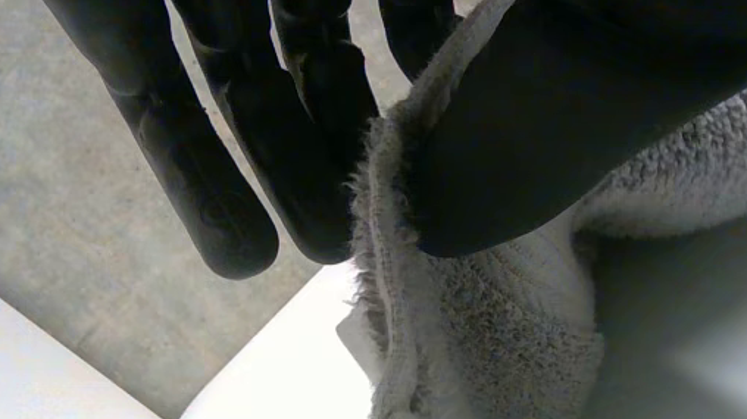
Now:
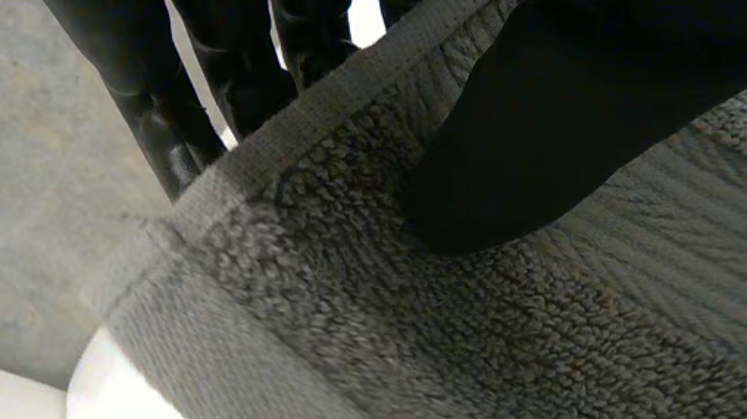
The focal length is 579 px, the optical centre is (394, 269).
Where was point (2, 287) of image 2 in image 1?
[147, 312]
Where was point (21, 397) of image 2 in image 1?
out of view
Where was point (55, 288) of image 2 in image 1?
[191, 324]
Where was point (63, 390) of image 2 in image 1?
out of view
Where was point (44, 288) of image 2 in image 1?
[182, 322]
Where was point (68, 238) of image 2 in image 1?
[216, 279]
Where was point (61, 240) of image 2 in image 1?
[209, 279]
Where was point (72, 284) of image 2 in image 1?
[208, 323]
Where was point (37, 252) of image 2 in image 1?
[186, 286]
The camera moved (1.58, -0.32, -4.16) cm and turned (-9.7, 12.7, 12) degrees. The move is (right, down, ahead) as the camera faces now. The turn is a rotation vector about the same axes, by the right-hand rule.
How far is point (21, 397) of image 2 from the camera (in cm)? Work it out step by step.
In image 1: out of view, so can't triangulate
Estimated depth ≈ 60.7 cm
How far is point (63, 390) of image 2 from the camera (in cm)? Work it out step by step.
In image 1: out of view, so can't triangulate
Estimated depth ≈ 68.3 cm
